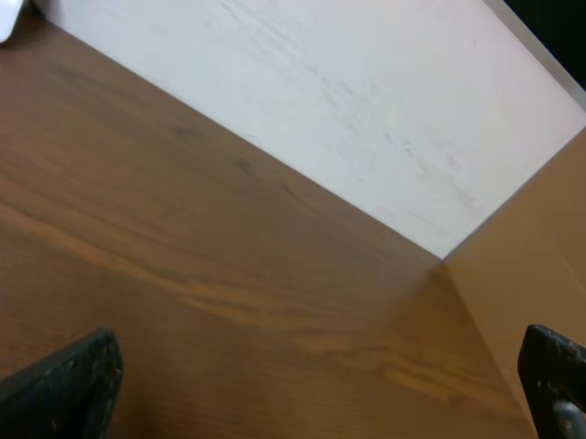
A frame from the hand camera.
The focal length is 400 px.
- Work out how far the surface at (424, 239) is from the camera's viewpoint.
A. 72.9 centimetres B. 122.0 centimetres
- A
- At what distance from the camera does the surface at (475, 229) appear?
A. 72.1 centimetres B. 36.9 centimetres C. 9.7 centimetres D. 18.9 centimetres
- A
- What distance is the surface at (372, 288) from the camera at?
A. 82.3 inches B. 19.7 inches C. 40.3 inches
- B
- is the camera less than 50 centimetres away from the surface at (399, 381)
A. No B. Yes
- B
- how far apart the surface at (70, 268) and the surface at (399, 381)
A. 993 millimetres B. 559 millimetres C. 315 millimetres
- C
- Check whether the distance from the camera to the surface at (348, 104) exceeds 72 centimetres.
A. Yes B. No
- B
